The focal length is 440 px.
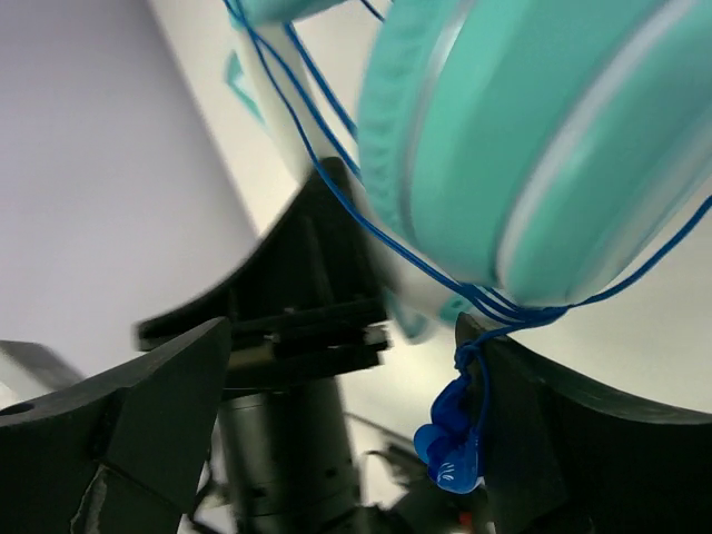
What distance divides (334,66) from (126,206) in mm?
406

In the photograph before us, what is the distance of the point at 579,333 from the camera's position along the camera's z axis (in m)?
0.25

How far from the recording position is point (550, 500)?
78mm

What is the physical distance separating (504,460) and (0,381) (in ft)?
0.55

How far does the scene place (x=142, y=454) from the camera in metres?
0.09

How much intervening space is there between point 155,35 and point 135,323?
41.0 cm

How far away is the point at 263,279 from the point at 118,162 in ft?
1.69

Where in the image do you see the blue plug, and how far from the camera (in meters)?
[451, 446], 0.121 meters

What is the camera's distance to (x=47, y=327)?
1.786ft

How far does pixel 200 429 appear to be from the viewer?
121mm

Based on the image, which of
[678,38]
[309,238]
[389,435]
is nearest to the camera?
[678,38]

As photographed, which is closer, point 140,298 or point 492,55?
point 492,55

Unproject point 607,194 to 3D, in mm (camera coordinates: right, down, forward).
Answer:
(44, -13, 77)

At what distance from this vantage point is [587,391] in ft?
0.27

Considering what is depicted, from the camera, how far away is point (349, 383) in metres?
0.58

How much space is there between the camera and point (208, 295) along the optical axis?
0.17 meters

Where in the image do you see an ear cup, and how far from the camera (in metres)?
[535, 146], 0.077 metres

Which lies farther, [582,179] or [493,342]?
[493,342]

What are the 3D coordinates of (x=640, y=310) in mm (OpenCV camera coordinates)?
(139, 20, 215)
